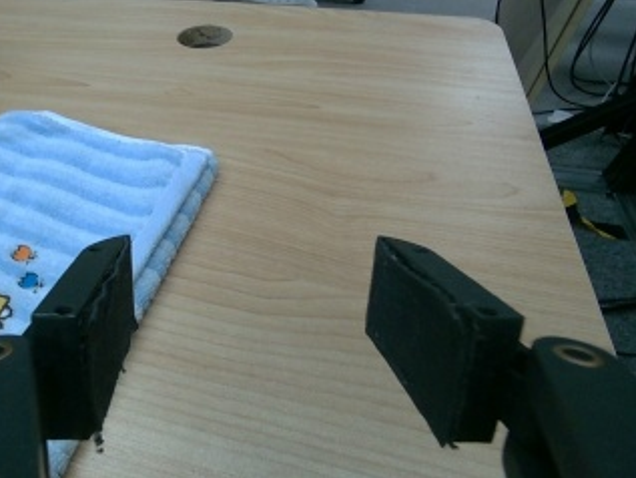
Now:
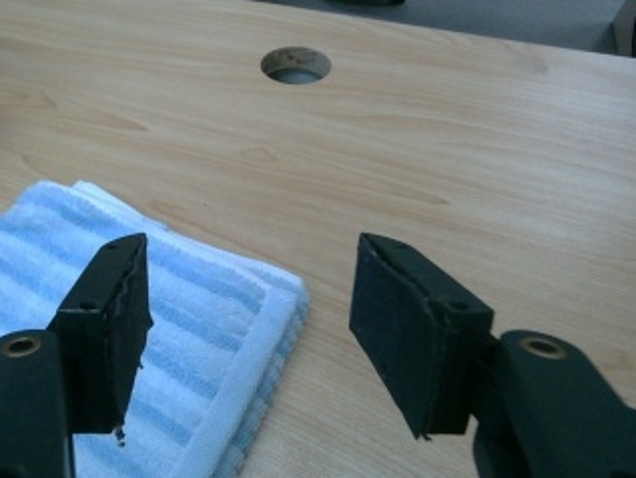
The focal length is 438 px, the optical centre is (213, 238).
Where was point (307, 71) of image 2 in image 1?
[216, 44]
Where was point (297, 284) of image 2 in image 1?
[208, 152]
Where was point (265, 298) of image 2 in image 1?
[184, 157]
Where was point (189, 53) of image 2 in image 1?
[119, 35]
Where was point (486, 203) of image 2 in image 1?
[345, 104]
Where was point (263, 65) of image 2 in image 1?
[180, 39]
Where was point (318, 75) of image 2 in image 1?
[222, 43]
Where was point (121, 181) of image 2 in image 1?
[71, 118]
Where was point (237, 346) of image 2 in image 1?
[165, 185]
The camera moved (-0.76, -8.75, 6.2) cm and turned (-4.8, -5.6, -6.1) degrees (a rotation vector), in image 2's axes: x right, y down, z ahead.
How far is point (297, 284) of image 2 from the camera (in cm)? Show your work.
Match in image 1: (208, 152)
Lens distortion: small
Corrected for the turn = (208, 152) rotated by (4.8, 5.6, 6.1) degrees = (263, 115)
Disparity in y = 115 - 284 = -169 px
Pixels from centre = 115 - 238 = -123 px
Depth = (focal length × move down - pixels from centre × move ahead) / disparity = (438 × (-8.75) - (-123) × 6.2) / (-169) = (-3832.5 - (-762.6)) / (-169) = -3069.9 / (-169) = 18.2 cm
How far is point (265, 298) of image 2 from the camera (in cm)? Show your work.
Match in image 1: (184, 157)
Lens distortion: small
Corrected for the turn = (184, 157) rotated by (4.8, 5.6, 6.1) degrees = (238, 118)
Disparity in y = 118 - 298 = -180 px
Pixels from centre = 118 - 238 = -120 px
Depth = (focal length × move down - pixels from centre × move ahead) / disparity = (438 × (-8.75) - (-120) × 6.2) / (-180) = (-3832.5 - (-744)) / (-180) = -3088.5 / (-180) = 17.2 cm
